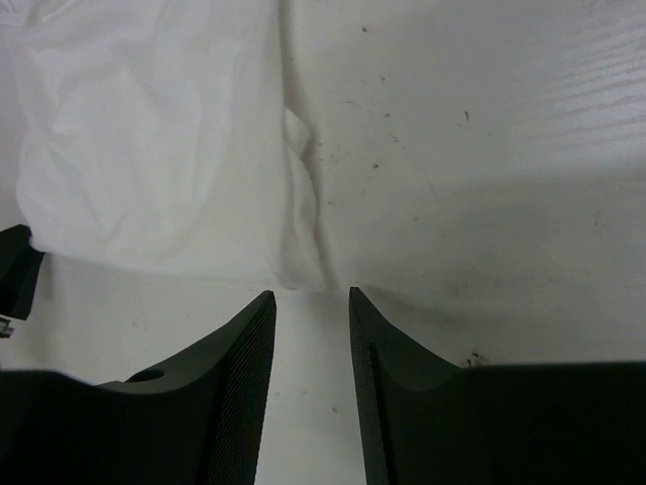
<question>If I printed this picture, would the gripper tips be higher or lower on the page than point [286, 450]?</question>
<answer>Higher</answer>
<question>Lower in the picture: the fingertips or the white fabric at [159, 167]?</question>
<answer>The fingertips</answer>
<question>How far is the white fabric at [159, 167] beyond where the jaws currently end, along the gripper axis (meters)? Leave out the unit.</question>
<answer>0.103</answer>
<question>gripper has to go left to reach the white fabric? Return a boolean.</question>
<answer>True</answer>
